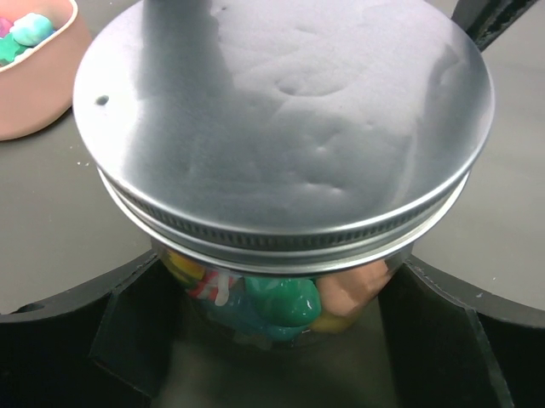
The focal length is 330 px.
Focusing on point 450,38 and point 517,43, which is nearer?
point 450,38

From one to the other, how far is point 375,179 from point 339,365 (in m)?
0.081

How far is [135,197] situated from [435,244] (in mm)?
114

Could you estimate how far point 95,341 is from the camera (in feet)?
0.247

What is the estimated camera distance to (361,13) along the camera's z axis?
0.266 feet

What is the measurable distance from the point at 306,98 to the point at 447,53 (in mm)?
35

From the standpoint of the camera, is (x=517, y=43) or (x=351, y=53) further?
(x=517, y=43)

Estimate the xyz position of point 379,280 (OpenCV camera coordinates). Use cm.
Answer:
(2.9, 2.2, 9.4)

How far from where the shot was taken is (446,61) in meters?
0.074

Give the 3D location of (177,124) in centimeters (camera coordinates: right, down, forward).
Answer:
(-2.0, -1.6, 6.7)

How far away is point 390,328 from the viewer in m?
0.120

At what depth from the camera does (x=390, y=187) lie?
0.061 m

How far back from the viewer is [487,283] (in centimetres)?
12.2

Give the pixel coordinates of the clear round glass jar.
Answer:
(358,285)

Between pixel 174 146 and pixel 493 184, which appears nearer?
pixel 174 146

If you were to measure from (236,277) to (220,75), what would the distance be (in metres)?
0.047

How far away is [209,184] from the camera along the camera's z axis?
6.1 centimetres

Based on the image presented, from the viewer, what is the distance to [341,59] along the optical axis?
2.93 inches
